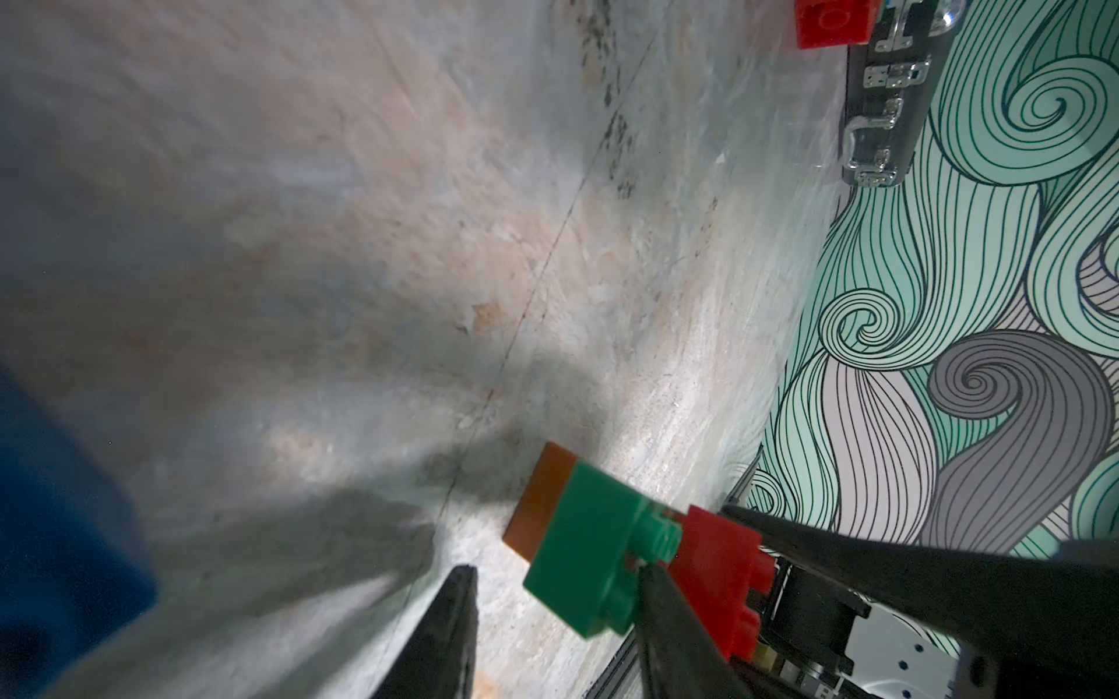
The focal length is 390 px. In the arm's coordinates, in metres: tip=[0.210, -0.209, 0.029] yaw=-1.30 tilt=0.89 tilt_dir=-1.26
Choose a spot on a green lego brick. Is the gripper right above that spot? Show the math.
Green lego brick: at (612, 530)
Spot straight below the gripper: (552, 578)
Gap right in the picture ≈ 0.010 m
Gap up in the picture ≈ 0.013 m
Picture right, in the arm's axes = (cos(yaw), sin(yaw)) = (cos(-1.30), sin(-1.30)) = (0.267, -0.964)
Picture up, in the arm's axes = (-sin(yaw), cos(yaw)) = (0.964, 0.267)
Move = gap right × picture right + gap up × picture up = 0.010 × (0.267, -0.964) + 0.013 × (0.964, 0.267) = (0.015, -0.006) m
Goal = tip + move = (0.210, -0.209) + (0.015, -0.006) = (0.225, -0.215) m
Length of the move = √(0.015² + (-0.006)²) = 0.016 m
Lined up (within 0.02 m)? 0.016 < 0.02, so yes
